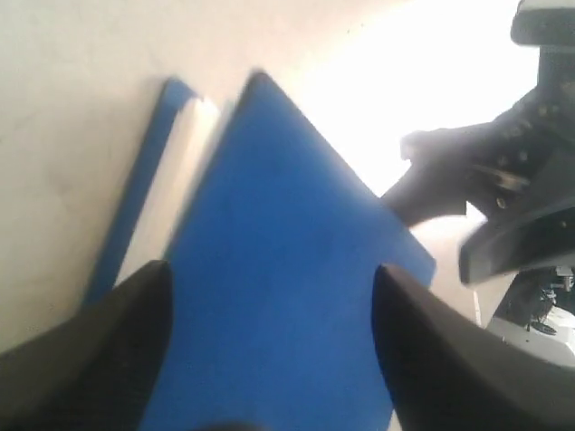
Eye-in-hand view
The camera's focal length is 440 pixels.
Can you tell how far the point at (231,35) is from the camera? Use a full sentence.
The range from the camera to the point at (231,35) is 20.9 cm.
Checking: how far is the point at (471,419) from my camera right now? Use a full sentence.
The distance from the camera to the point at (471,419) is 7.2 cm.
Camera distance of the point at (429,355)? Use a full sentence.
The camera is separated from the point at (429,355) by 9.0 cm.
Which is closer: the point at (518,378), the point at (49,228)? Use a full sentence.
From the camera's viewpoint, the closer of the point at (518,378) and the point at (49,228) is the point at (518,378).
